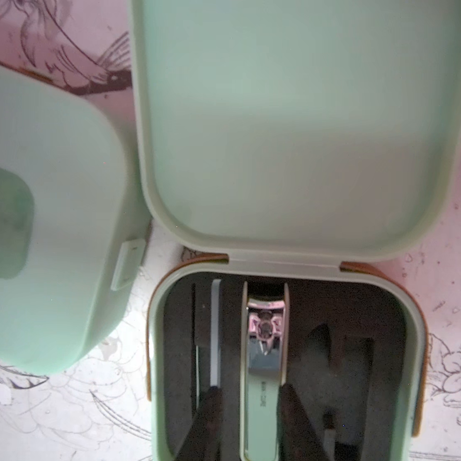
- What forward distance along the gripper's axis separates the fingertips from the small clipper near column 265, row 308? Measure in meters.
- 0.018 m
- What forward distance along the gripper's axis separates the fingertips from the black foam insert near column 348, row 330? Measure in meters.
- 0.020 m
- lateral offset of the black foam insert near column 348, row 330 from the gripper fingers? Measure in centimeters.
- 3.7 cm right
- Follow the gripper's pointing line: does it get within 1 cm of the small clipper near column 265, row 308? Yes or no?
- no
